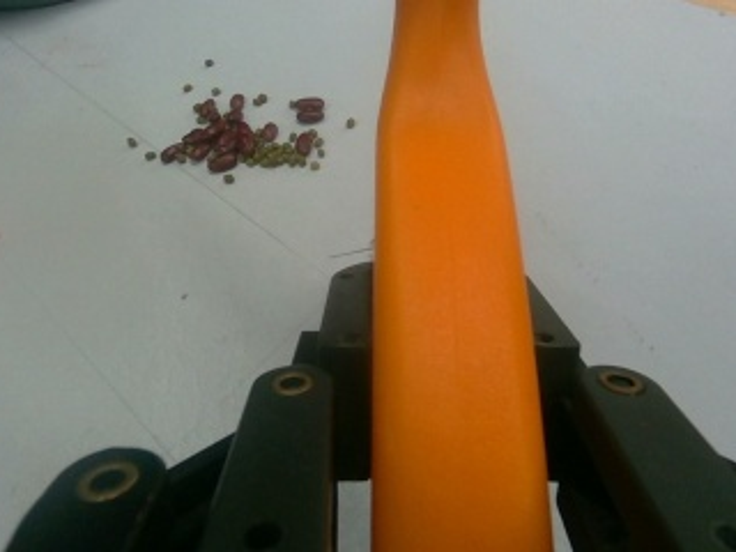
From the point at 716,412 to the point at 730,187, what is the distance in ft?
0.383

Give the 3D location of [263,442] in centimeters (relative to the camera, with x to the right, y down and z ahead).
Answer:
(-1.3, 2.0, 6.1)

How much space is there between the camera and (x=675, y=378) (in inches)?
7.32

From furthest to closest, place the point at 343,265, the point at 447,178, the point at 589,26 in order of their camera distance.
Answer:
the point at 589,26 > the point at 343,265 > the point at 447,178

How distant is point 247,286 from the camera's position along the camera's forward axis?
222 millimetres

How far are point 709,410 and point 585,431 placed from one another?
0.493ft

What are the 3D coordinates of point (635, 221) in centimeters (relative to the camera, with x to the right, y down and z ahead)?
(12.3, -2.5, 22.6)

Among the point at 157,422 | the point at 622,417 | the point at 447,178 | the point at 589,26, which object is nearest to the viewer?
the point at 622,417

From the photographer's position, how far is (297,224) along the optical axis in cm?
23.9

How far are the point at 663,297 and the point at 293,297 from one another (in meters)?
0.156

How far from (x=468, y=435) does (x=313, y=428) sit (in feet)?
0.068

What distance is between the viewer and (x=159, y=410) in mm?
194

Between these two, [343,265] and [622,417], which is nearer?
[622,417]

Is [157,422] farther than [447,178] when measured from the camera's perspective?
Yes

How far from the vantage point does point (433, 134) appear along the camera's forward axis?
0.091 meters

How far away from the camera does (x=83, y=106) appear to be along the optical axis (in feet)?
0.990

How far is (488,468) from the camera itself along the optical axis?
6.5 centimetres

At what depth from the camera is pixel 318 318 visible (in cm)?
21.1

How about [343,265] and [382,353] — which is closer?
[382,353]

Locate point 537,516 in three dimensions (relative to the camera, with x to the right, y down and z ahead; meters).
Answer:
(0.022, 0.031, 0.063)

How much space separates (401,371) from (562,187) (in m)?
0.199

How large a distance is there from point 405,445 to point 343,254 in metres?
0.165

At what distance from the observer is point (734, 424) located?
17.5cm
